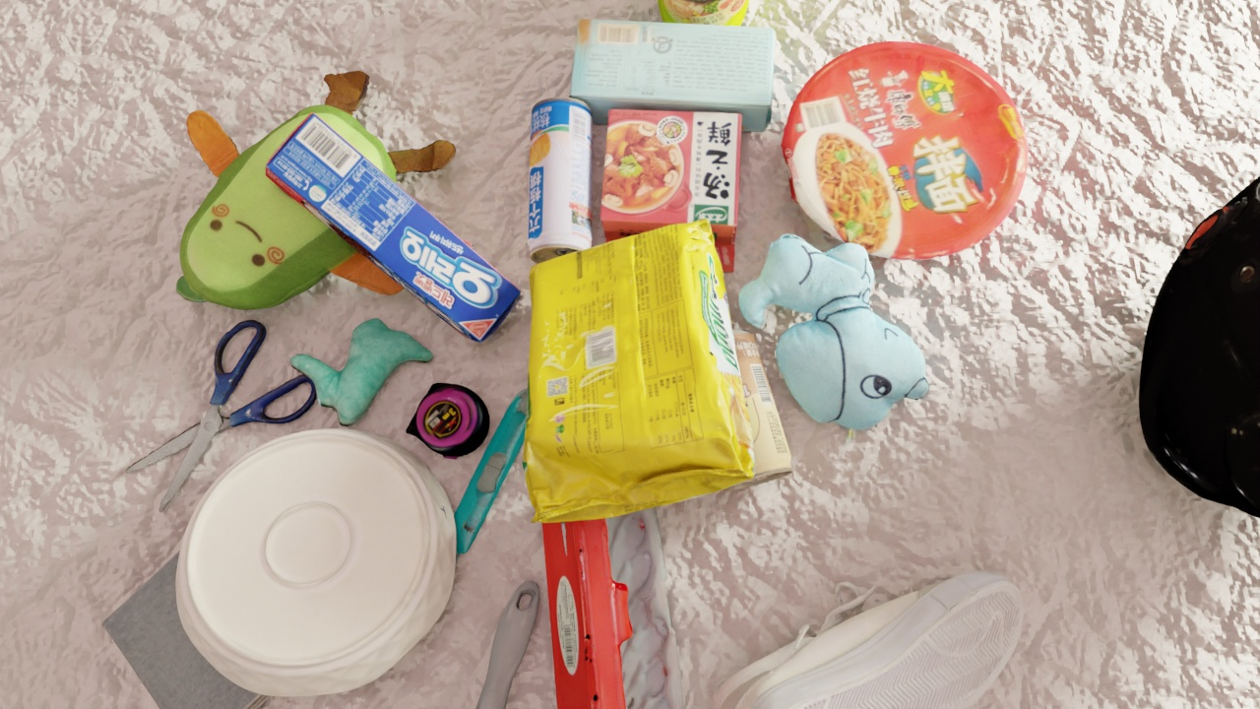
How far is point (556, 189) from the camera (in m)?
0.733
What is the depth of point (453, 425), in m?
0.701
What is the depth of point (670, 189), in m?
0.736
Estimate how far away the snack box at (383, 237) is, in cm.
70.2
